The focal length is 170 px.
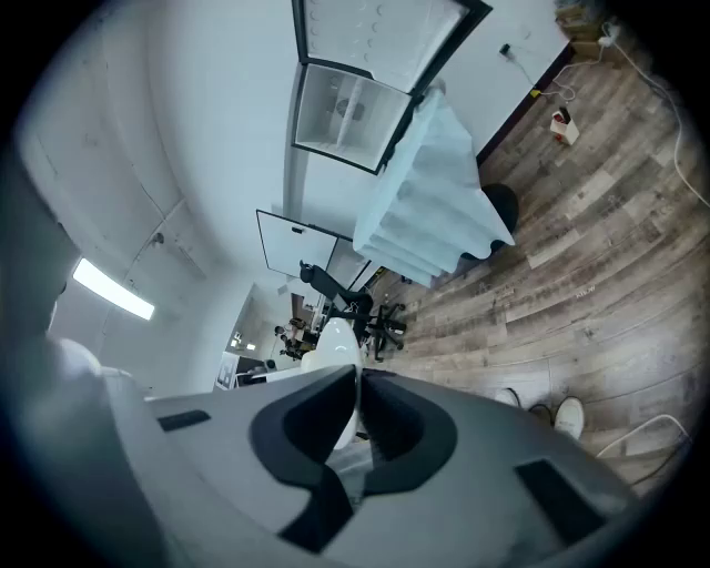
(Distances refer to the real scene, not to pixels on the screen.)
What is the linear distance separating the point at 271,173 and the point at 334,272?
166.3cm

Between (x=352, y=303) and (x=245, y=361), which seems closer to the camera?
(x=245, y=361)

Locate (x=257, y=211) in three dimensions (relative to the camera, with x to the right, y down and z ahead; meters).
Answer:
(-0.983, -0.707, 1.474)

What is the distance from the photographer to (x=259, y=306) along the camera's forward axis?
150.36 inches

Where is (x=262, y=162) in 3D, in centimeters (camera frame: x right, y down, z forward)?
(-81.6, -104.3, 117.2)

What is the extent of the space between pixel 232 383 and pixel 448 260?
28.87 inches

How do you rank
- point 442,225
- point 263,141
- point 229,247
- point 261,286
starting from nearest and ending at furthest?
point 442,225
point 263,141
point 229,247
point 261,286

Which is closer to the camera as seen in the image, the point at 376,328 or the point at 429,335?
the point at 429,335

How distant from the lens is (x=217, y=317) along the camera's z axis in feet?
8.465

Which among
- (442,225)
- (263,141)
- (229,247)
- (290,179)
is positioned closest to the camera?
(442,225)

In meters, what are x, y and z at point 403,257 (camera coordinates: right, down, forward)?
(0.198, -0.099, 0.679)

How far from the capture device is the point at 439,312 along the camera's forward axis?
111.7 cm

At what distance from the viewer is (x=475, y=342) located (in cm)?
76.4

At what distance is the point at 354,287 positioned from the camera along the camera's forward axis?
2.935 metres

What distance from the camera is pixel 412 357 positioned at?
1240mm

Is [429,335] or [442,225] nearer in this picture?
[442,225]

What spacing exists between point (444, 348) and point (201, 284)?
159.37 inches

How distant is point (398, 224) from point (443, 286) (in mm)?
831

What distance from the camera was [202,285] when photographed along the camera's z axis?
2657 millimetres

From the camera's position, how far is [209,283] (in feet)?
8.954

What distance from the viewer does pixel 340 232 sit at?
1.966 meters

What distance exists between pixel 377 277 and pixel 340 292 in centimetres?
113.0

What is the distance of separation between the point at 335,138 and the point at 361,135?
0.140 meters
